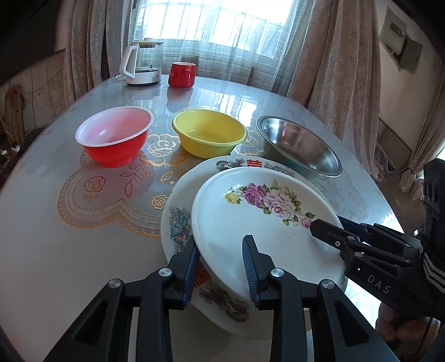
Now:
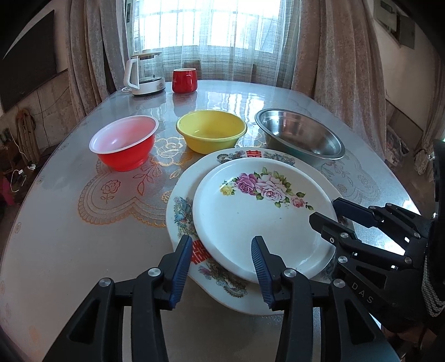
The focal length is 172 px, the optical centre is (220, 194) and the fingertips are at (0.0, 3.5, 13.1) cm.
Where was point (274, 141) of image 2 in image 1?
[273, 150]
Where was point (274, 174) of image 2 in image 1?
[284, 190]
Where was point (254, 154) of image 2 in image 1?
[255, 163]
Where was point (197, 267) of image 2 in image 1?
[197, 290]
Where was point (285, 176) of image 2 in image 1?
[295, 193]
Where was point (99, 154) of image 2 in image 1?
[85, 146]
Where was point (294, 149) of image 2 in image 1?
[293, 161]
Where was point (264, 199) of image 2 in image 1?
[272, 214]
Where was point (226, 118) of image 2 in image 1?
[225, 121]
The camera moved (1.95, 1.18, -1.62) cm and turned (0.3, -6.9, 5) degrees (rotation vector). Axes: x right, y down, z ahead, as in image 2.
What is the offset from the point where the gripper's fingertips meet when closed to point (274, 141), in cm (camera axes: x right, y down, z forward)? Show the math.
In image 1: (273, 150)
Lens distortion: small
Corrected for the turn = (273, 150) rotated by (-0.3, 6.9, -5) degrees = (292, 143)
Parallax in x = 292 - 274 = 18 px
Pixels from centre = 292 - 220 = 72 px
Depth = (focal length · move right - pixels from centre · move ahead) / parallax = (172 · 1.95 - 72 · (-1.62)) / 18 = (335.4 - (-116.64)) / 18 = 452.04 / 18 = 25.1 cm
Right of the camera ≈ 8.4 cm
Down from the camera ≈ -8.4 cm
Offset = (right, down, depth) - fingertips = (8.4, -8.4, 25.1) - (0.0, 3.5, 13.1) = (8.4, -11.9, 12.0) cm
Between the fingers? no
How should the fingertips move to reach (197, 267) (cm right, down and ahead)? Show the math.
In image 1: (197, 290)
Lens distortion: significant, but it mostly cancels in the depth
Corrected for the turn = (197, 290) rotated by (-0.3, 6.9, -5) degrees = (226, 291)
Parallax in x = 226 - 197 = 29 px
Pixels from centre = 226 - 220 = 6 px
Depth = (focal length · move right - pixels from centre · move ahead) / parallax = (172 · 1.95 - 6 · (-1.62)) / 29 = (335.4 - (-9.72)) / 29 = 345.12 / 29 = 11.9 cm
Right of the camera ≈ -1.7 cm
Down from the camera ≈ 5.4 cm
Offset = (right, down, depth) - fingertips = (-1.7, 5.4, 11.9) - (0.0, 3.5, 13.1) = (-1.7, 1.9, -1.2) cm
Between the fingers? maybe
